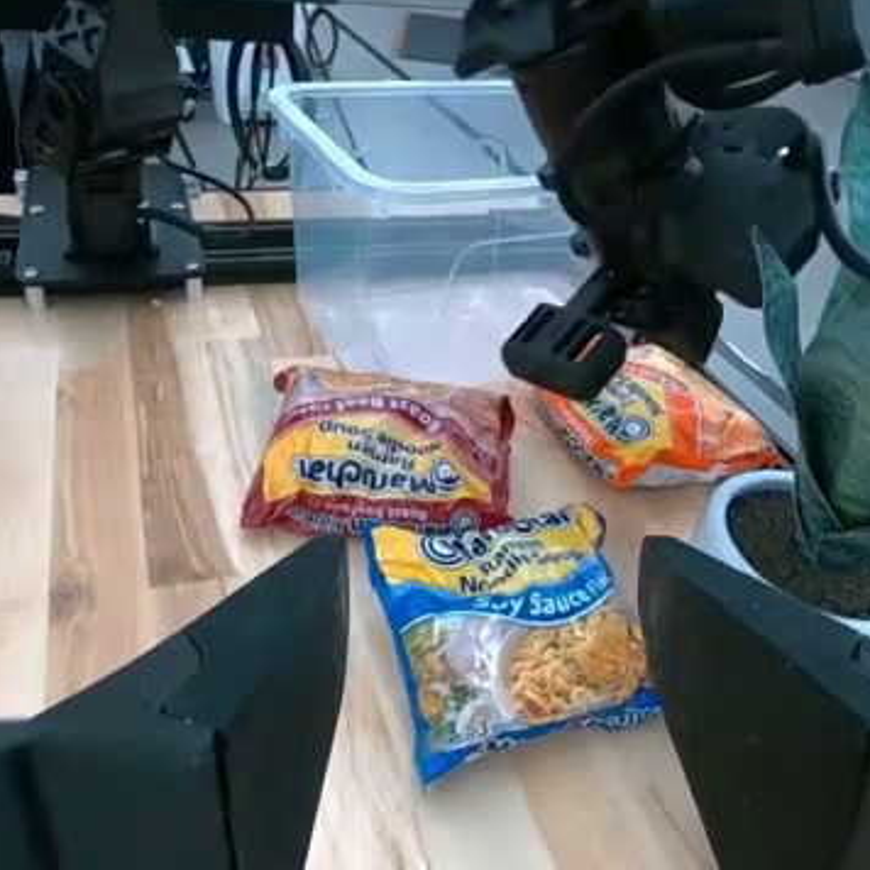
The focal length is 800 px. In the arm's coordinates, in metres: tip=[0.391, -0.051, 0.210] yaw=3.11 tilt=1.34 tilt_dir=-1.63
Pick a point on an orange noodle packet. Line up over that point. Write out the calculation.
Orange noodle packet: at (665, 419)
Going straight down, the gripper lands: below the image
Gap right in the image ≈ 0.146 m
Gap up in the image ≈ 0.310 m
Image right, in the arm's axes = (cos(yaw), sin(yaw)) = (cos(3.11), sin(3.11)) = (-1.000, 0.032)
Image up, in the arm's axes = (-sin(yaw), cos(yaw)) = (-0.032, -1.000)
Move = gap right × image right + gap up × image up = 0.146 × (-1.000, 0.032) + 0.310 × (-0.032, -1.000) = (-0.156, -0.305) m
New position = tip + move = (0.391, -0.051) + (-0.156, -0.305) = (0.235, -0.356) m
Length of the move = √((-0.156)² + (-0.305)²) = 0.343 m
Already lined up (within 0.02 m)? 0.343 ≥ 0.02, so no
